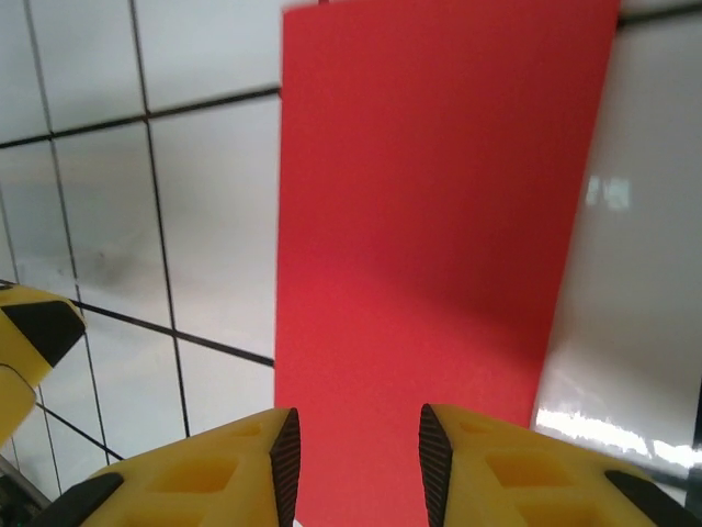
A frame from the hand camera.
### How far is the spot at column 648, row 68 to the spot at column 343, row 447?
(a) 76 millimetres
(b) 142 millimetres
b

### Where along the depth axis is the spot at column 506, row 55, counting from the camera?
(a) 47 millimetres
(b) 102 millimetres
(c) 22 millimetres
b

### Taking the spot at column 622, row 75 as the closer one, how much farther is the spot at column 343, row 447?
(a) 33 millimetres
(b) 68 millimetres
b

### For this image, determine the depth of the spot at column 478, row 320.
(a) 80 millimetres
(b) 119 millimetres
b

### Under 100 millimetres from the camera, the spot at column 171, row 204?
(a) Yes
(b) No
b

